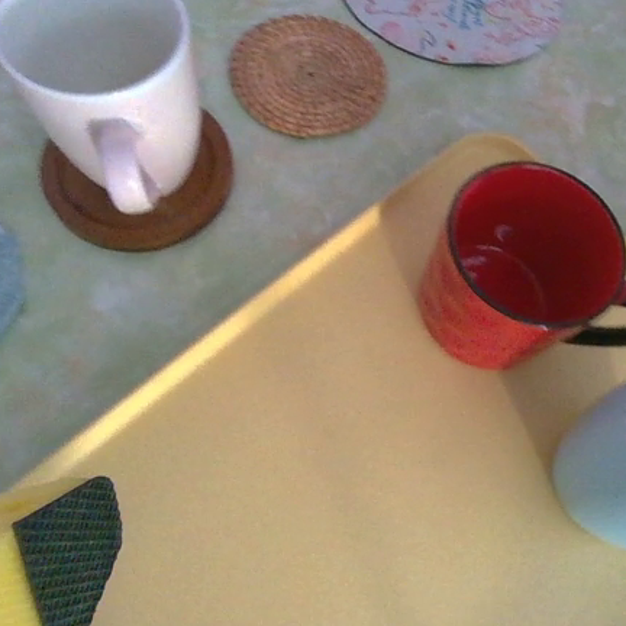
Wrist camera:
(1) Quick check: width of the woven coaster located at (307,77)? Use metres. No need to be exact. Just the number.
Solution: 0.11
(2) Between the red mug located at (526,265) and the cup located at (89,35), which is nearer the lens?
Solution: cup
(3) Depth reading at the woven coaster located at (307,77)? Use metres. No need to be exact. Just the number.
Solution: 0.39
